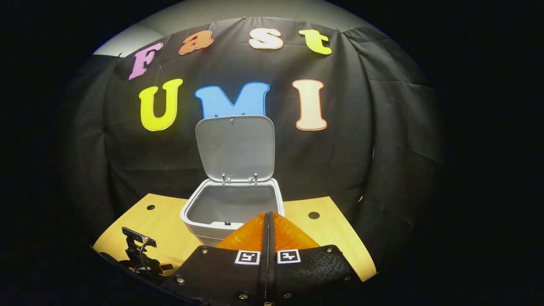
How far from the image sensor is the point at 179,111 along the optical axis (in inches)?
20.35

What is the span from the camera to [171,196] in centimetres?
64.4

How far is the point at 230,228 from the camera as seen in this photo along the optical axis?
0.630 feet

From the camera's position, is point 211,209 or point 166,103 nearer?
point 211,209

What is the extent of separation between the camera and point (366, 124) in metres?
0.639

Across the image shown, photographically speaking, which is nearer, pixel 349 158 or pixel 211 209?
pixel 211 209

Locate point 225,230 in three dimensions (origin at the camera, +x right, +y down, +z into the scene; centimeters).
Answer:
(-7.8, 14.4, 19.0)

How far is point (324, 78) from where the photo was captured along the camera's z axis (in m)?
0.563

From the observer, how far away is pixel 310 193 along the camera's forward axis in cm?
75.2

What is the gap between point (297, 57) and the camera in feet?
1.678

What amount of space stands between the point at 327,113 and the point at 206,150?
59.5 cm

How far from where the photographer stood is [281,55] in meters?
0.504

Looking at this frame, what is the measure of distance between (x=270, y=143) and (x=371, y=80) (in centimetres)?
79.4

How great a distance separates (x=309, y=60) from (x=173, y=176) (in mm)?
1027

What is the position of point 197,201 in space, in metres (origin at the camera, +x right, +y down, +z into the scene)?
(-0.177, 0.123, 0.278)

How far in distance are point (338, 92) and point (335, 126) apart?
8.56 inches
